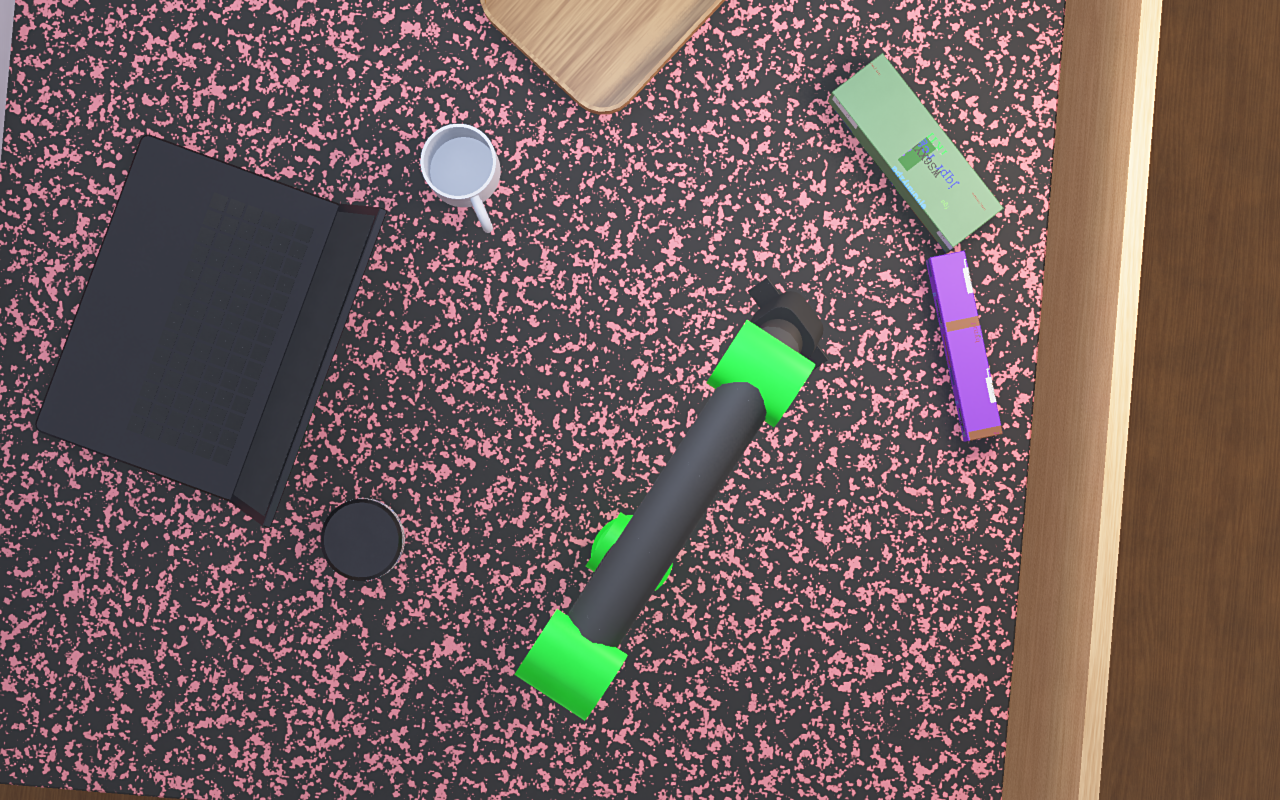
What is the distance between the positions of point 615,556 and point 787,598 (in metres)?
0.616

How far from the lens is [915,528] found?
299.0 cm

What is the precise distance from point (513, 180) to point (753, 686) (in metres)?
0.585

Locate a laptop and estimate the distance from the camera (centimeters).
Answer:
[209, 325], 298.5 centimeters

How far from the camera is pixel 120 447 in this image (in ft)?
9.783

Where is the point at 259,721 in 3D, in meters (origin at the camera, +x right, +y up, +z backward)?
(-0.396, -0.335, -2.986)

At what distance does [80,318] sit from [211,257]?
0.493ft

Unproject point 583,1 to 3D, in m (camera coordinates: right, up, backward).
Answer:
(-0.059, 0.417, -3.002)

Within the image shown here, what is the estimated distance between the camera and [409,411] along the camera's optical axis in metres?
2.994

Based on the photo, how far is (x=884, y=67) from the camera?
2931 mm

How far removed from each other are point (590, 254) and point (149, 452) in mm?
503

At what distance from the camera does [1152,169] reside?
374.7cm

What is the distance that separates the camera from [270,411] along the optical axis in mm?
2943

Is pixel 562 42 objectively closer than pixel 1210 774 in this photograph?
Yes

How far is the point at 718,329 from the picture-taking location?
2996 mm

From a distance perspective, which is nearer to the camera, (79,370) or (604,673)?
(604,673)

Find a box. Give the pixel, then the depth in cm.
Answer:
(914, 153), 292.9 cm

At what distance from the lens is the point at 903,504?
2991 millimetres

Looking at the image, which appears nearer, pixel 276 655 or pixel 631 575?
pixel 631 575
